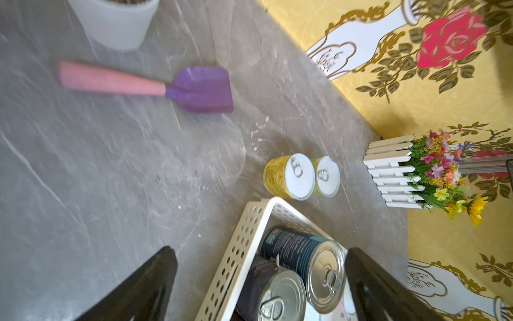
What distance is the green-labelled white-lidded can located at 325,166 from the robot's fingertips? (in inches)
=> 11.6 inches
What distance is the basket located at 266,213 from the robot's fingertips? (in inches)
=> 5.7 inches
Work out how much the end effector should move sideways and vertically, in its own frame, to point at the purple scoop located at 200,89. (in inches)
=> left: 3.5 inches, up: 1.9 inches
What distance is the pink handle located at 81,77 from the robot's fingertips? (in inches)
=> 9.6 inches
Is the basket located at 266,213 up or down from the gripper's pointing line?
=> down
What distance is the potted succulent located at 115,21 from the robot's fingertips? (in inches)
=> 9.7 inches
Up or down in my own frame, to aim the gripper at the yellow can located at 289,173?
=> down
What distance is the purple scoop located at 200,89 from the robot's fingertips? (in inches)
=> 9.9 inches
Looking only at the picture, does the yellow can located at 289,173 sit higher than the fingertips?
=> yes
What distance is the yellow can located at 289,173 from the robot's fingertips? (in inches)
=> 8.4 inches
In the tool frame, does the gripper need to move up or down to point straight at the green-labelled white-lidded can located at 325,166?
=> down
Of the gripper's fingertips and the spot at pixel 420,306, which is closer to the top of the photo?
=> the gripper's fingertips
